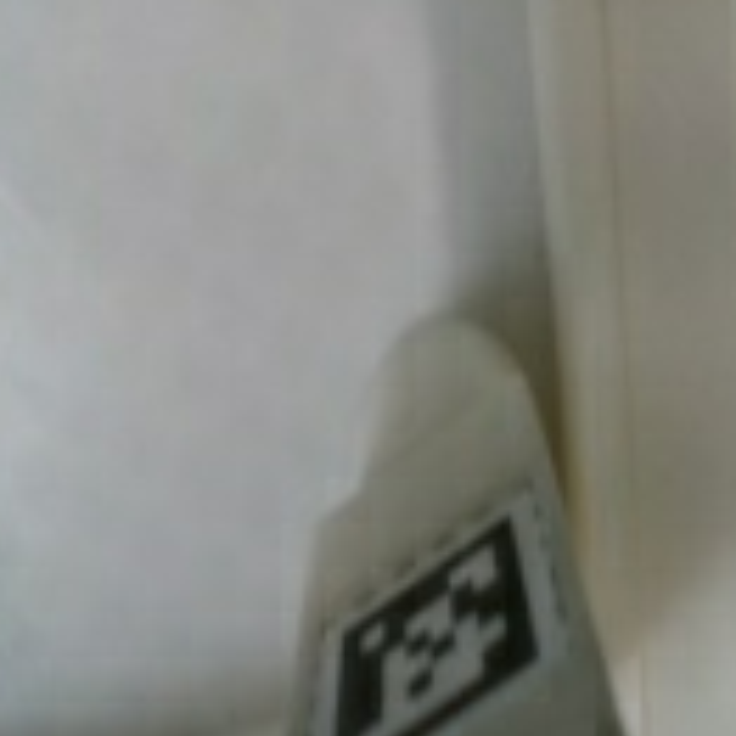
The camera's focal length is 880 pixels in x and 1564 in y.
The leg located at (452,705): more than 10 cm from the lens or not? No
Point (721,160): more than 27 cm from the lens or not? No
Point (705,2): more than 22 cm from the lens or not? No
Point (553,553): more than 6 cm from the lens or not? Yes
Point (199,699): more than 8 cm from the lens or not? Yes
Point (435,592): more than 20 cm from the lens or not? No
